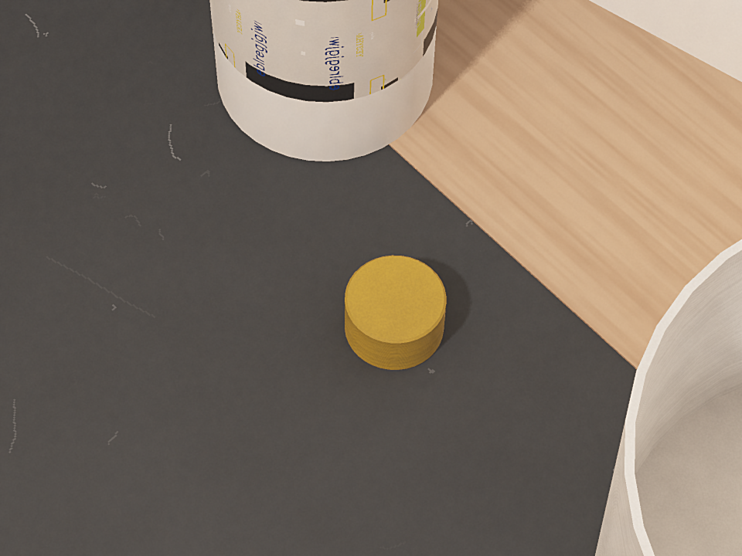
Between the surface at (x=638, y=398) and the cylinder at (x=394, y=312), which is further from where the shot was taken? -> the cylinder at (x=394, y=312)
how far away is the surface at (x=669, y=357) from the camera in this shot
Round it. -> 63 centimetres
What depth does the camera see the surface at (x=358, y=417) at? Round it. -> 71 centimetres
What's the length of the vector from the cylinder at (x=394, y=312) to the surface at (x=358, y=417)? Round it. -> 4 centimetres
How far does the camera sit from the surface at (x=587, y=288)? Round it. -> 74 centimetres
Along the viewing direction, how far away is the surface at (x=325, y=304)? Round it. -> 73 centimetres
